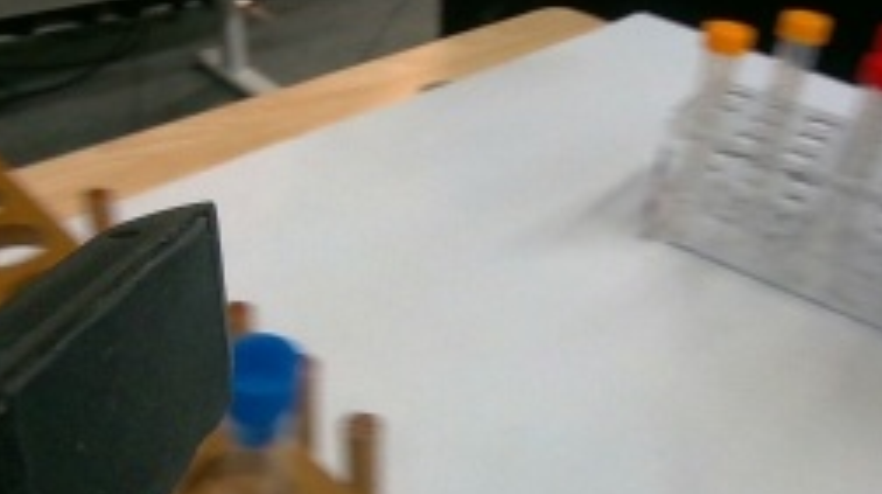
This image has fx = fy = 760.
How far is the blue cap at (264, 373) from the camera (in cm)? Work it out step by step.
Actual span: about 2.2 cm
Opposite edges: (261, 443), (267, 335)
Apparent span = sqrt((267 - 261)^2 + (443 - 335)^2) = 108 px
Distance = focal length * actual span / apparent span = 760 * 2.2 / 108 = 15.5 cm
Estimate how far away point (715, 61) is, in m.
0.359
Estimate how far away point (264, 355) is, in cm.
15.1
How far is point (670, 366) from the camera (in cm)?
33.6
